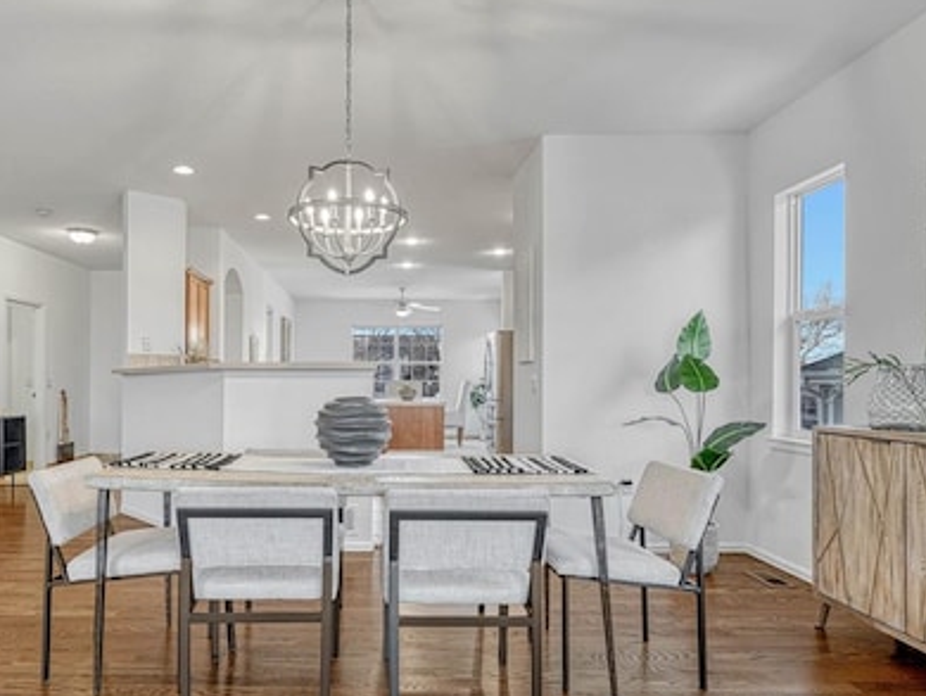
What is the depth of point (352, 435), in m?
2.869
